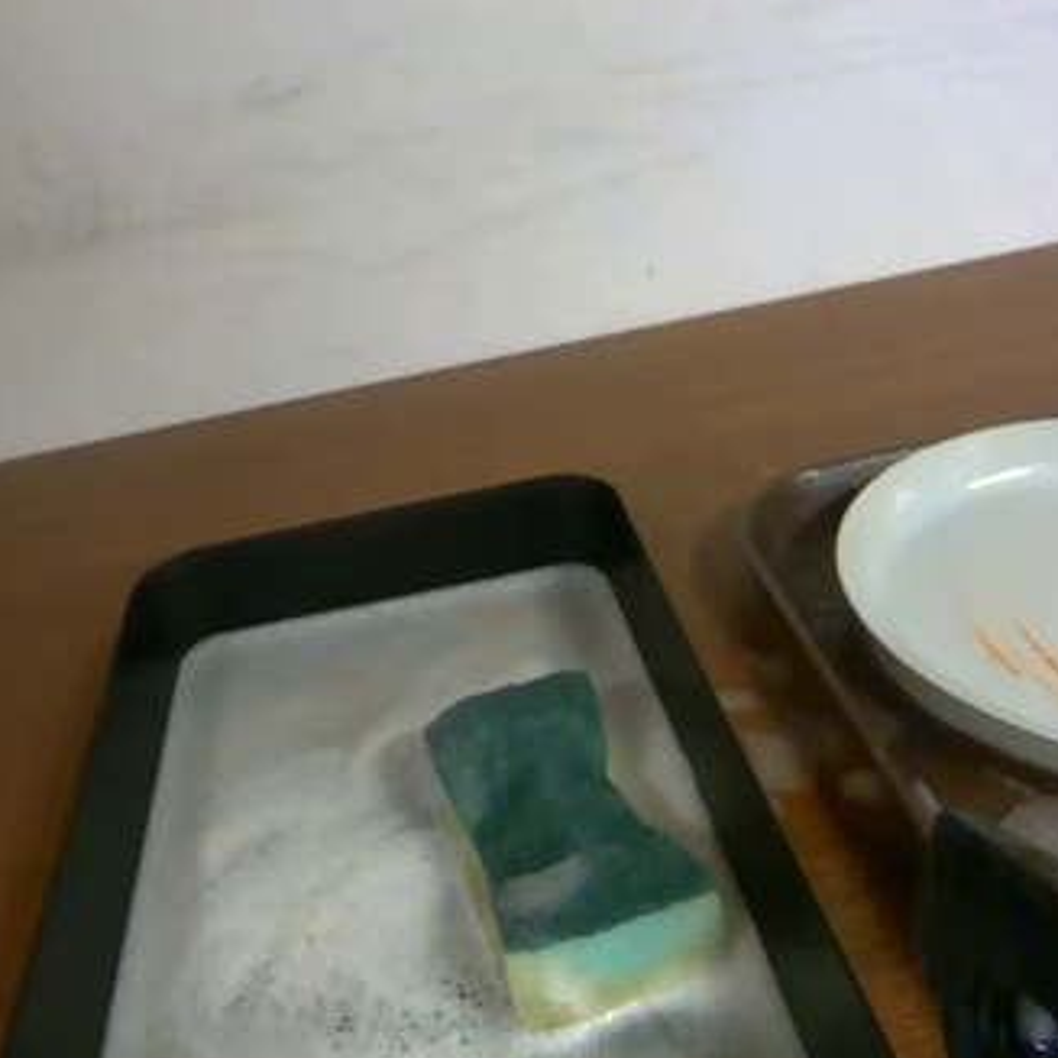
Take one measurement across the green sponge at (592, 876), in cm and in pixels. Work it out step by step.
Actual span ≈ 9.3 cm
Opposite edges: (525, 682), (634, 997)
Apparent span = √((634 − 525)² + (997 − 682)²) = 333 px
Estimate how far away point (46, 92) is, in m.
0.537
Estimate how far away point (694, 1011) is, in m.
0.250
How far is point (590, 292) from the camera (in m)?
0.608
